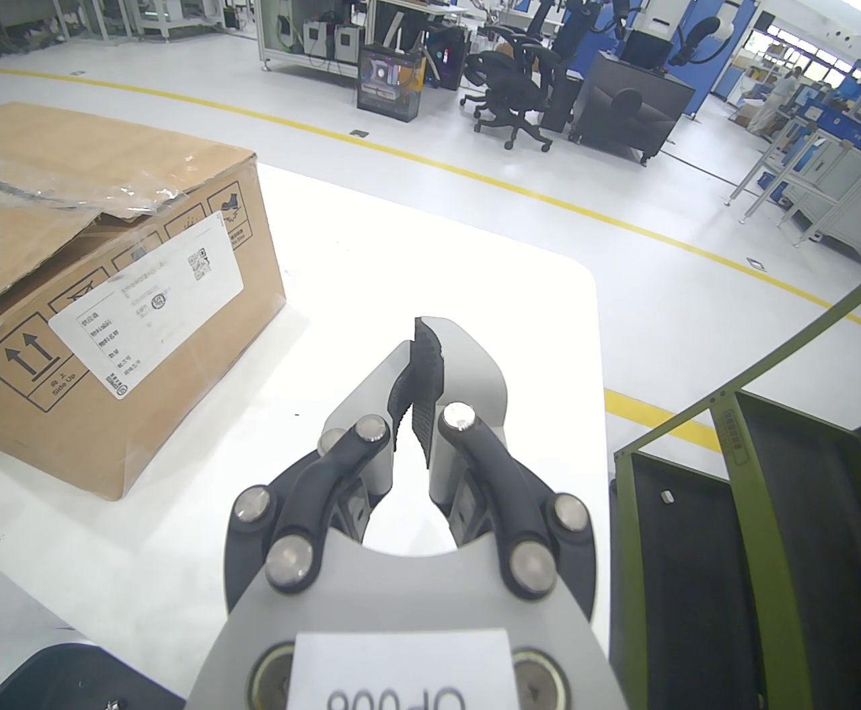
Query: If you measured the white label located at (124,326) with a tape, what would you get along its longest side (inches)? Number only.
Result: 4.9
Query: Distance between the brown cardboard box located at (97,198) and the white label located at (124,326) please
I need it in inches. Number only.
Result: 3.0
